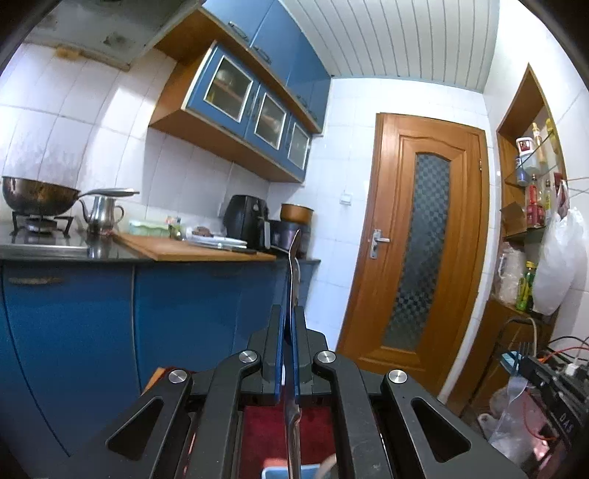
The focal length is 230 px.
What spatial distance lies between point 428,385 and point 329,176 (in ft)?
5.47

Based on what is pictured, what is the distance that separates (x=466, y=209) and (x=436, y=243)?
32.5 cm

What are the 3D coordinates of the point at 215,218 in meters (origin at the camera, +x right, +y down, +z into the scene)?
(-0.460, -0.211, 1.355)

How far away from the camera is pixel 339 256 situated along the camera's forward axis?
152.7 centimetres

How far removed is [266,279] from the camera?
1.06m

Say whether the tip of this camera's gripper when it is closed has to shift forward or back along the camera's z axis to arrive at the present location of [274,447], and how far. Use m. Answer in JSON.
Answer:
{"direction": "forward", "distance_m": 0.116}

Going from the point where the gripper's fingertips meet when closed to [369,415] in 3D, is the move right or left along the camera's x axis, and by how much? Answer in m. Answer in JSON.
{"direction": "right", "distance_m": 0.021}

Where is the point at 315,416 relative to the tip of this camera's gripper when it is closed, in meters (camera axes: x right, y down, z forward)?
(0.048, 0.265, 0.205)

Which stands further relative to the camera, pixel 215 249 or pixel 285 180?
pixel 285 180

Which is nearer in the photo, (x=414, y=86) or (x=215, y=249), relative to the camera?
(x=215, y=249)

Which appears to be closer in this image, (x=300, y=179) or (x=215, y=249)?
(x=215, y=249)

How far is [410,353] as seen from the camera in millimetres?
1228

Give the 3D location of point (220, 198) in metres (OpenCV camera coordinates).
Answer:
(-0.433, -0.336, 1.352)

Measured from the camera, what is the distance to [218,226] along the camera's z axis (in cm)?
138.5

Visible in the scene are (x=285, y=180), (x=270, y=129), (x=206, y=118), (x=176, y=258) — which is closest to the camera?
(x=176, y=258)

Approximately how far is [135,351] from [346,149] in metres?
1.68

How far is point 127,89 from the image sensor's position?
2.080 ft

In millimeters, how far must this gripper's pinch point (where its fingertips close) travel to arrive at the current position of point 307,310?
1544

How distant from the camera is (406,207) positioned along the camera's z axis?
4.139 ft

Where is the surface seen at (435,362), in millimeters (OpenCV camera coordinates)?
(972, 736, 1156)

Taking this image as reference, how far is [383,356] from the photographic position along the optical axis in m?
1.29

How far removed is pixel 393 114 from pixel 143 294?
1.77 meters

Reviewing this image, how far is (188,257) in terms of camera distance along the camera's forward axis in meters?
0.59

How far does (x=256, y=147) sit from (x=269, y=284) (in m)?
0.71

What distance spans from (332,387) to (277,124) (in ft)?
4.57

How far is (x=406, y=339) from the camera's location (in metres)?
1.26

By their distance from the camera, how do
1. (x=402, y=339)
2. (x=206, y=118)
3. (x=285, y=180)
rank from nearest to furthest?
(x=206, y=118) → (x=402, y=339) → (x=285, y=180)
